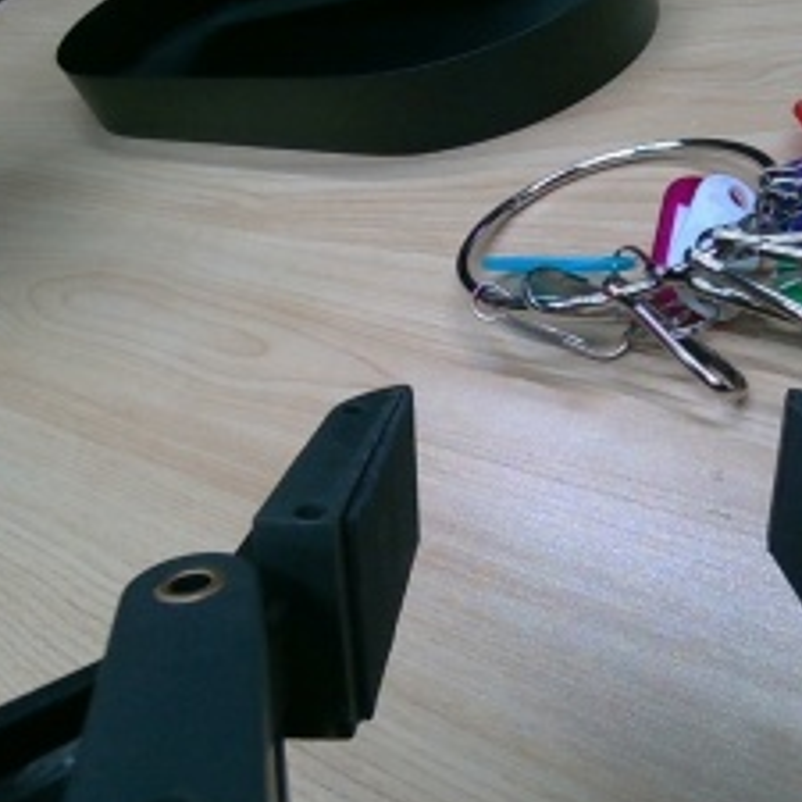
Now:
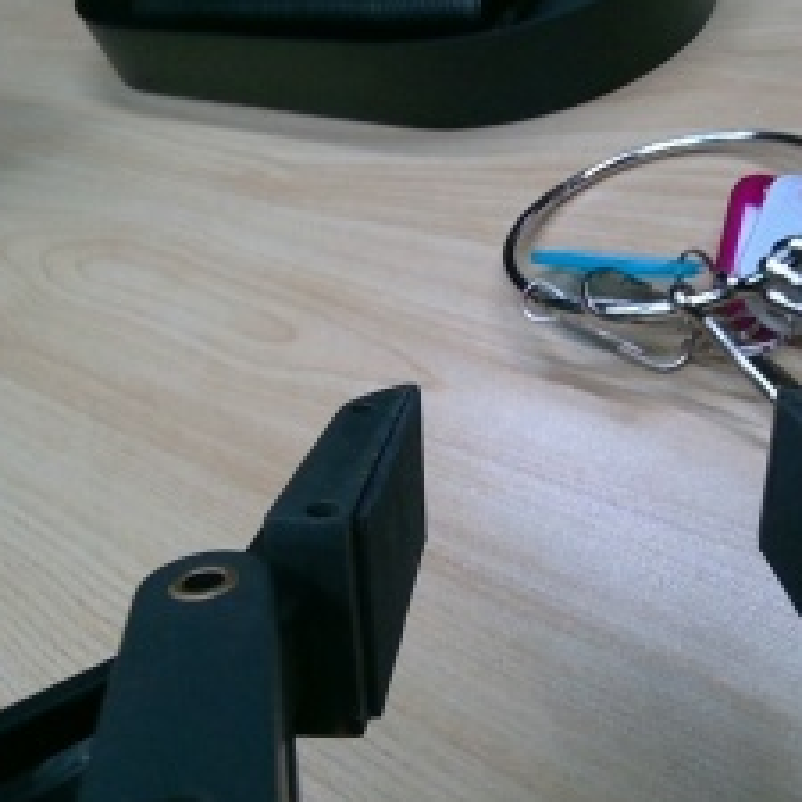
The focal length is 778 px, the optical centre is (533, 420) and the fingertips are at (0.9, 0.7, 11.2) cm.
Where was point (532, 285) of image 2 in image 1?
[480, 286]
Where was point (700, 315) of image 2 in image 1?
[631, 303]
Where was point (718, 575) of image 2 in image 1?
[662, 541]
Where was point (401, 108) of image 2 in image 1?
[364, 137]
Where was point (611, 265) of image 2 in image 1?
[550, 264]
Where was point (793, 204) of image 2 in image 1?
[720, 202]
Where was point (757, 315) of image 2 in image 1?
[687, 302]
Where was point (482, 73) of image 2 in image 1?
[437, 99]
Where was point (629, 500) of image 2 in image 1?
[575, 477]
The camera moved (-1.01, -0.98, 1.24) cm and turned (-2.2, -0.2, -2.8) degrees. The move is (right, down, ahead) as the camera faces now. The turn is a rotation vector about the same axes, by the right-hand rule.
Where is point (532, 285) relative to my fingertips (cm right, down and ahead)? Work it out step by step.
In image 1: (480, 286)
Lens distortion: small
Without the rotation = (480, 286) rotated by (2.2, 0.2, 2.8) degrees = (490, 253)
Parallax in x = 490 - 532 = -42 px
Pixels from centre = 490 - 533 = -43 px
Depth = (focal length * move right - pixels from centre * move ahead) / parallax = (778 * (-1.01) - (-43) * 1.24) / (-42) = (-785.78 - (-53.32)) / (-42) = -732.46 / (-42) = 17.4 cm
Right of the camera = (x - centre x) * depth / focal length = (532 - 533) * 17.4 / 778 = 0.0 cm
Down from the camera = (y - centre y) * depth / focal length = (285 - 420) * 17.4 / 778 = -3.0 cm
Offset = (right, down, depth) - fingertips = (0.0, -3.0, 17.4) - (0.9, 0.7, 11.2) = (-0.9, -3.7, 6.2) cm
Between the fingers? no
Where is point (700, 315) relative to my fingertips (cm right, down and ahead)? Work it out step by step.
In image 1: (631, 303)
Lens distortion: small
Without the rotation = (631, 303) rotated by (2.2, 0.2, 2.8) degrees = (641, 277)
Parallax in x = 641 - 700 = -59 px
Pixels from centre = 641 - 533 = 108 px
Depth = (focal length * move right - pixels from centre * move ahead) / parallax = (778 * (-1.01) - 108 * 1.24) / (-59) = (-785.78 - 133.92) / (-59) = -919.7 / (-59) = 15.6 cm
Right of the camera = (x - centre x) * depth / focal length = (700 - 533) * 15.6 / 778 = 3.3 cm
Down from the camera = (y - centre y) * depth / focal length = (315 - 420) * 15.6 / 778 = -2.1 cm
Offset = (right, down, depth) - fingertips = (3.3, -2.1, 15.6) - (0.9, 0.7, 11.2) = (2.4, -2.8, 4.4) cm
Between the fingers? no
